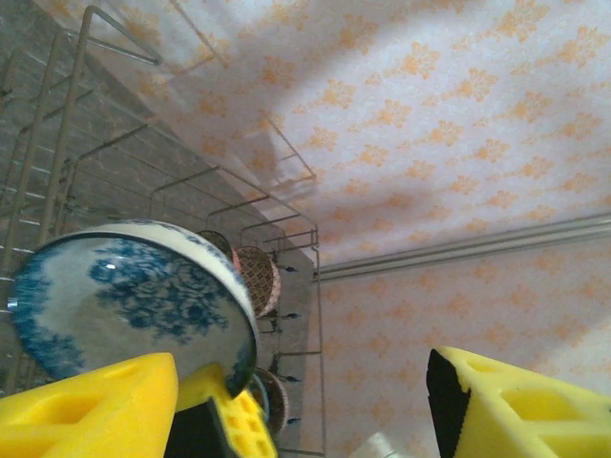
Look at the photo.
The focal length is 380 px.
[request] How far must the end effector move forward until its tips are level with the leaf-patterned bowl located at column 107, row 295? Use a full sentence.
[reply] The approach depth from the fingertips to the leaf-patterned bowl located at column 107, row 295 is about 10.2 centimeters.
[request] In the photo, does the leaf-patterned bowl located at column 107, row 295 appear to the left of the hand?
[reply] Yes.
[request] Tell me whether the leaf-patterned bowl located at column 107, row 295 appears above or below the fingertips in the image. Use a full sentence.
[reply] The leaf-patterned bowl located at column 107, row 295 appears above the fingertips in the image.
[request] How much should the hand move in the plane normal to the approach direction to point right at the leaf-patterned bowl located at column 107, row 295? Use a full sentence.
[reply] In gripper coordinates, pointing the fingers straight at the leaf-patterned bowl located at column 107, row 295 calls for a shift of 11.2 centimeters to the left and 5.3 centimeters down.
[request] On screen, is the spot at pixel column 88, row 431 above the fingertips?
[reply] No.
